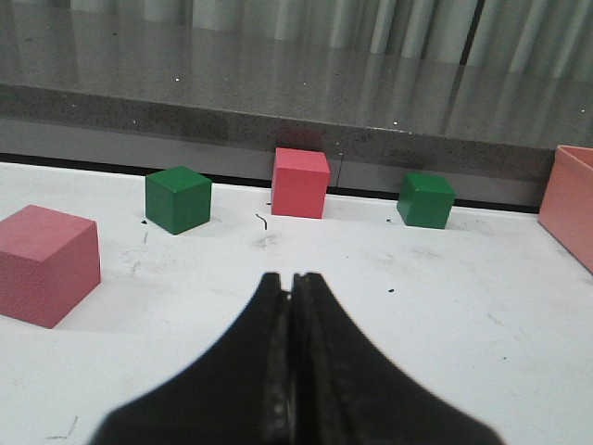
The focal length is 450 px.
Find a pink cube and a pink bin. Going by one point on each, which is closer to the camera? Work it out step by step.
Pink cube: at (50, 271), depth ≈ 31.5 cm
Pink bin: at (567, 206), depth ≈ 53.7 cm
Compare the depths: 31.5 < 53.7
Closer: pink cube
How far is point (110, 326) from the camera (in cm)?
33.9
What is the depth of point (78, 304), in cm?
35.5
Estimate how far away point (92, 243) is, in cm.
35.5
